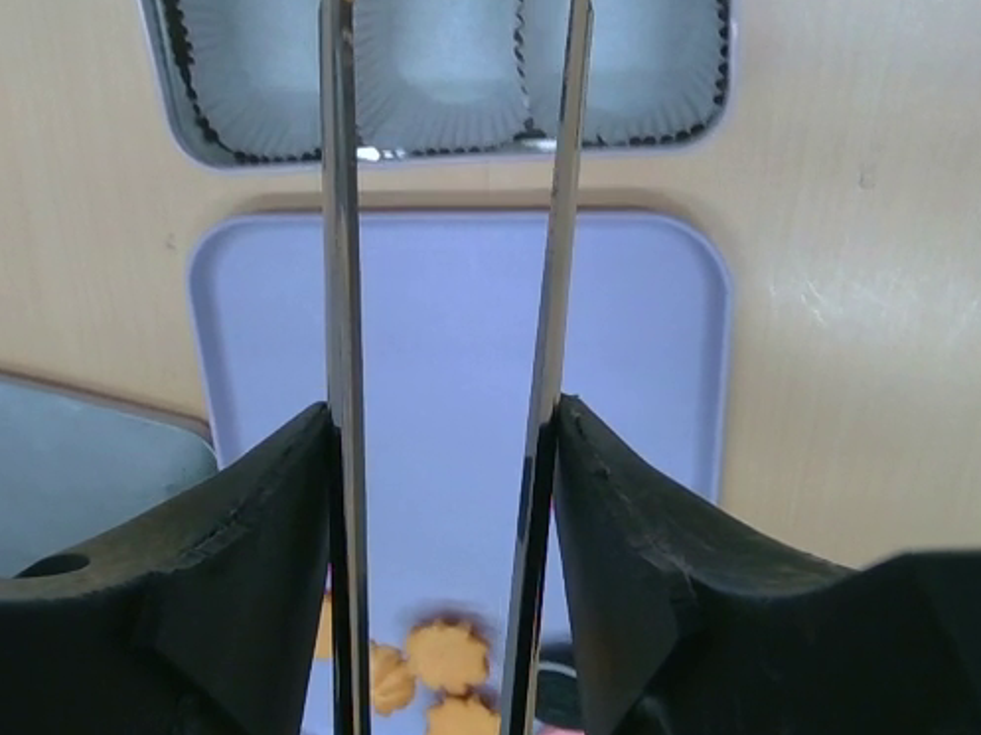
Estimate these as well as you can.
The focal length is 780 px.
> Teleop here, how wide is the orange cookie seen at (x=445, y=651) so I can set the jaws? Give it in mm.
About 38 millimeters across.
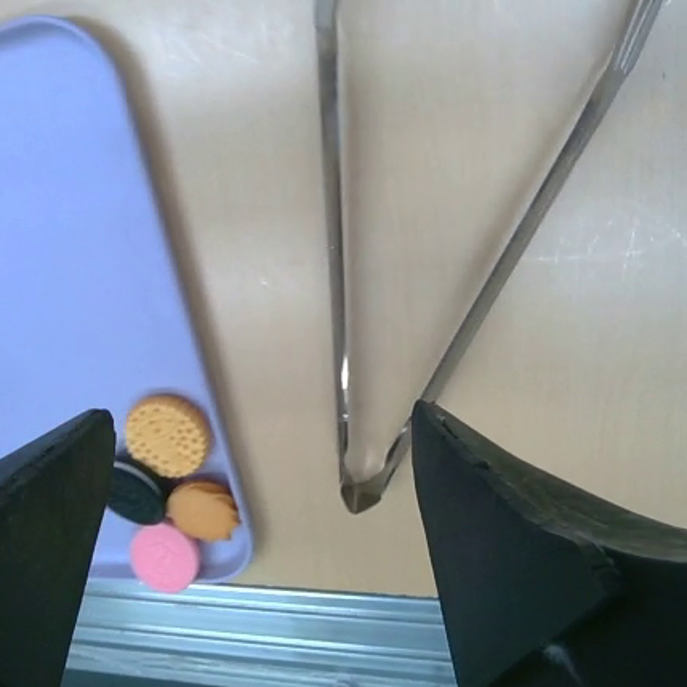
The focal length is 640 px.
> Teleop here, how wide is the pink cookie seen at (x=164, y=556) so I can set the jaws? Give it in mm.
About 43 millimeters across.
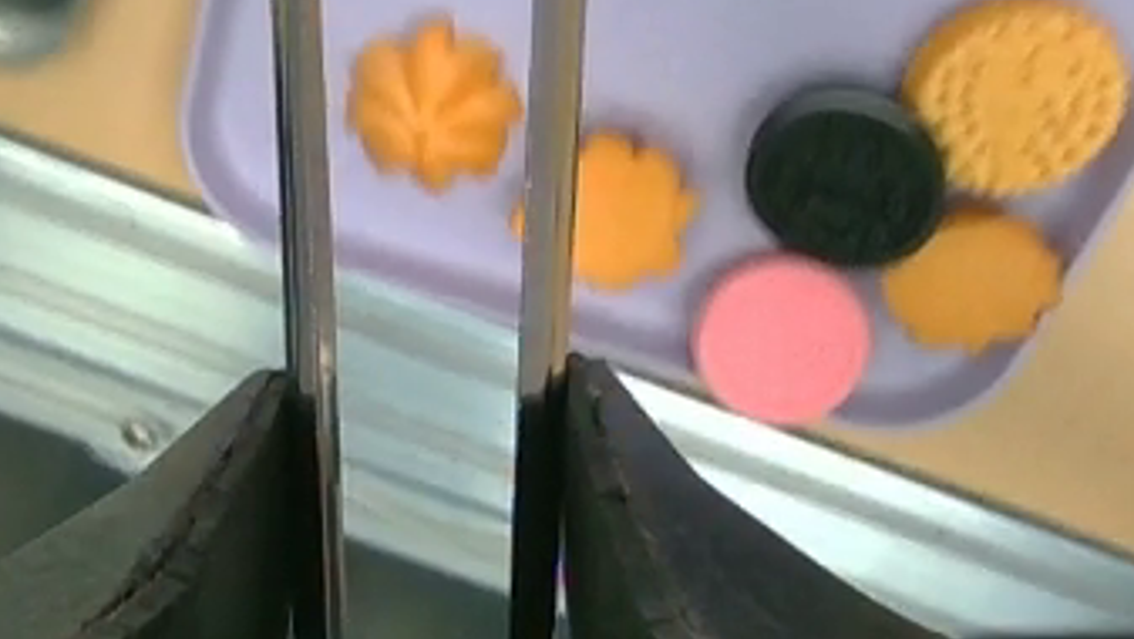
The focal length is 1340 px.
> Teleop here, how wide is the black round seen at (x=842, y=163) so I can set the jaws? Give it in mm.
About 45 millimeters across.
